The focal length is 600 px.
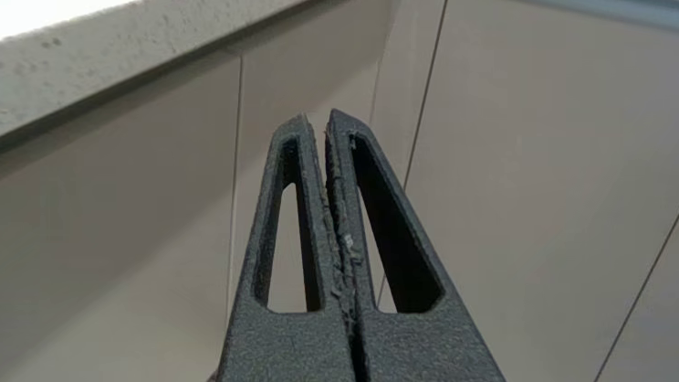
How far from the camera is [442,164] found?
850mm

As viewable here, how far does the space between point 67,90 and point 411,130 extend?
625mm

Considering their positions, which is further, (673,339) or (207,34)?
(673,339)

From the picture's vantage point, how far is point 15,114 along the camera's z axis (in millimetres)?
238

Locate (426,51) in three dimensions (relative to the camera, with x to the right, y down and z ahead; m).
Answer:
(0.111, -0.183, 0.782)

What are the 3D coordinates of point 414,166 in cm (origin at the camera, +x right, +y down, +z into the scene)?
(10.5, -3.6, 86.9)

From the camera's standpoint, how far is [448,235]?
89.8 cm

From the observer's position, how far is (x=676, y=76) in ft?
2.24

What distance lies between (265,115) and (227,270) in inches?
5.99

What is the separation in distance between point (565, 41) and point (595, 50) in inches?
1.33

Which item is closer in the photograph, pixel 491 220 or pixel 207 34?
pixel 207 34

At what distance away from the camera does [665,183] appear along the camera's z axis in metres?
0.74

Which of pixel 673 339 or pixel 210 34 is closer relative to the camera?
pixel 210 34

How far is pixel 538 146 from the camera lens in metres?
0.78

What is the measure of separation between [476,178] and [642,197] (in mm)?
197

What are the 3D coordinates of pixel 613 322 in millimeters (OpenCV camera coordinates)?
(368, 176, 859)

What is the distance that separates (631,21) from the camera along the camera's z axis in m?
0.67

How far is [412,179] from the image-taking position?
2.873 ft

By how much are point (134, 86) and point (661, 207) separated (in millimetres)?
657

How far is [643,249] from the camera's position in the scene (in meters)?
0.79

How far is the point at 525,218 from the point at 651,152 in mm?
177
